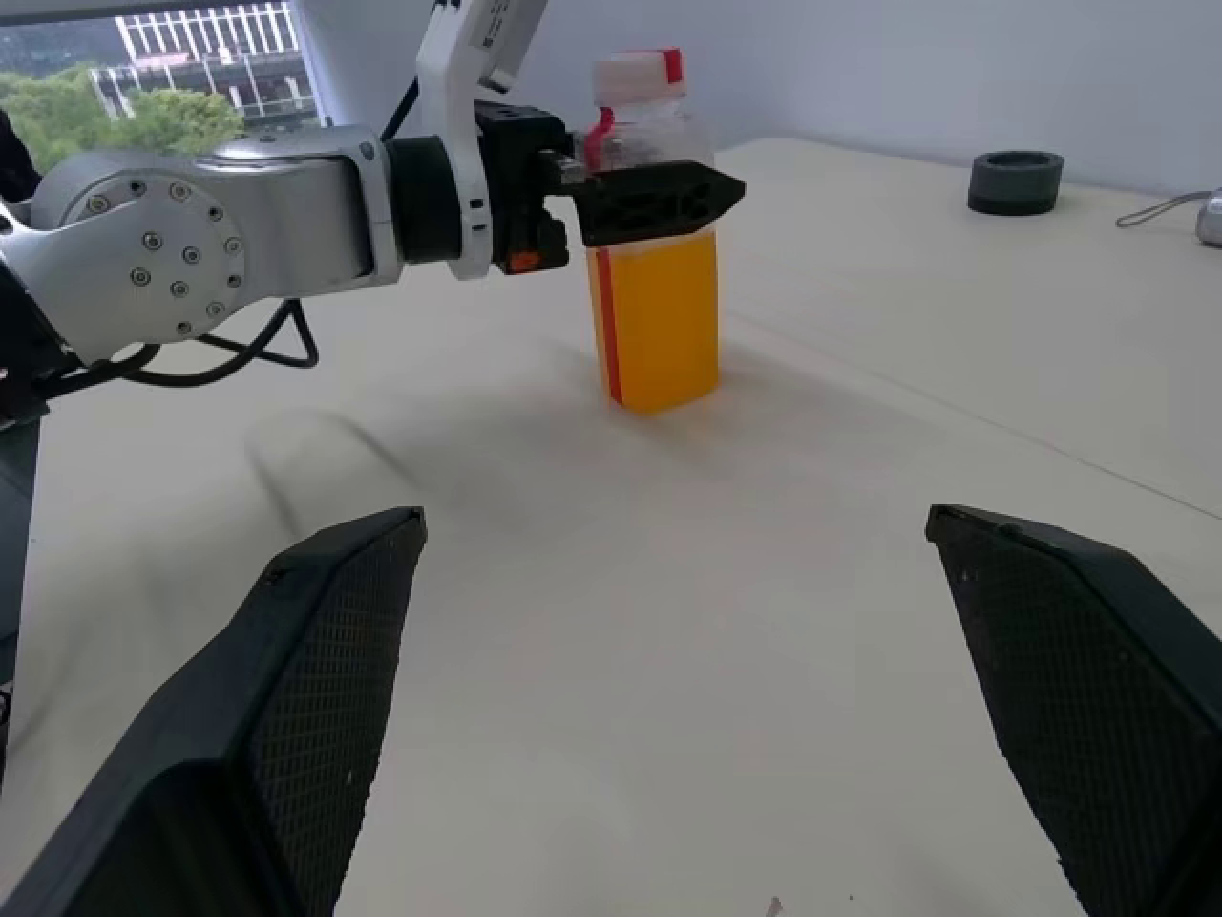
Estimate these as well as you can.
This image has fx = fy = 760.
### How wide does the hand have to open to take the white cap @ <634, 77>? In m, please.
It measures about 0.02 meters.

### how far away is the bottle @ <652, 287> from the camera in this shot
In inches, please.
About 14 inches from the camera.

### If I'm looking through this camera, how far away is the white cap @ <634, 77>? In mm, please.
Its depth is about 319 millimeters.

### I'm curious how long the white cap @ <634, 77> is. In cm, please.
It comes to about 4 centimeters.

